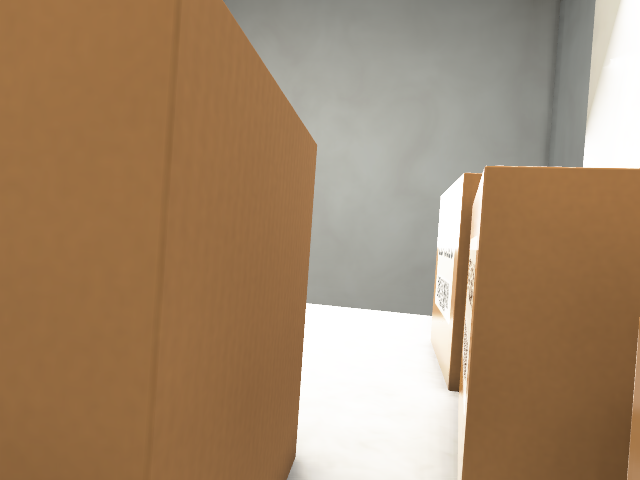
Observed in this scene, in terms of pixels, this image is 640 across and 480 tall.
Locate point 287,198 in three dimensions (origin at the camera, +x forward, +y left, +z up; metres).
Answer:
(0.313, 0.023, 0.029)

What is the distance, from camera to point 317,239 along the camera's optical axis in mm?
2297

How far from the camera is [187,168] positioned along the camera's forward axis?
151 mm

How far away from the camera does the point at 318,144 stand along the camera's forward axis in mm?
2298

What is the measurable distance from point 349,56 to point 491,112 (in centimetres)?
76.1

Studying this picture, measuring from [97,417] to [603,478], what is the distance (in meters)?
0.322

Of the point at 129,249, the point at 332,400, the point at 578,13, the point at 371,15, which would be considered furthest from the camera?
the point at 371,15

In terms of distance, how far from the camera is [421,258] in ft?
7.186

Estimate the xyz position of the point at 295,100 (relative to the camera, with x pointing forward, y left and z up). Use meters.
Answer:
(2.323, 0.129, 0.732)

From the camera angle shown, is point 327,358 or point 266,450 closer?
point 266,450

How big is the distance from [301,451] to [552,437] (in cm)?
24.3

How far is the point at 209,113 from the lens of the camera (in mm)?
166

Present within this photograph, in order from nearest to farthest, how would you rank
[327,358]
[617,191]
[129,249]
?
1. [129,249]
2. [617,191]
3. [327,358]

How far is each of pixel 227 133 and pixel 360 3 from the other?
7.829 feet

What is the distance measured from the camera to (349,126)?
7.432ft

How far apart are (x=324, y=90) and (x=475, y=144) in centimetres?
80.8

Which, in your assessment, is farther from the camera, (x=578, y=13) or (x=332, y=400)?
(x=578, y=13)

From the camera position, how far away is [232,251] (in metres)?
0.203

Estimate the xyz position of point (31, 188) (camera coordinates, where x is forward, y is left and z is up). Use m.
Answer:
(0.144, 0.094, 0.017)

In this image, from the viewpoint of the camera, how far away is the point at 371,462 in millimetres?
438

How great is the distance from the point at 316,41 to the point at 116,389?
2417 millimetres

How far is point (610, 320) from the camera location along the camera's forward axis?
297mm

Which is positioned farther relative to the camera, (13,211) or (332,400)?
(332,400)
